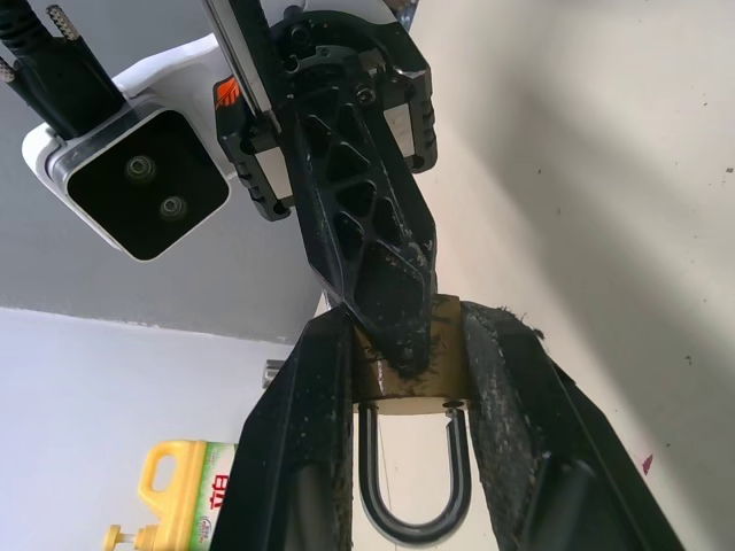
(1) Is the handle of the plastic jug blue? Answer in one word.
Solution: No
(2) Please give distance of the brass padlock @ (449, 348) from the point at (679, 130). [m] Roughly is fine. Answer in a sentence.
Solution: The 3D distance between the brass padlock @ (449, 348) and the point at (679, 130) comes to 0.12 m.
(3) How far back from the lens is the point at (161, 115) (m)? Roughly is fine. Answer in a sentence.
Solution: The point at (161, 115) appears at a camera distance of 0.14 m.
(4) Does the camera see the point at (492, 233) from a shorter distance than the brass padlock @ (449, 348)?
Solution: Nope.
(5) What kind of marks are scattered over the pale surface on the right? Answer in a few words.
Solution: Small dark specks and a reddish spot
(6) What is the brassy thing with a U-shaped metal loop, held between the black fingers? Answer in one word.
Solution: Padlock
(7) the depth at the point at (149, 196) (m)? Roughly is fine. Answer in a sentence.
Solution: The point at (149, 196) lies at roughly 0.14 m from the camera.
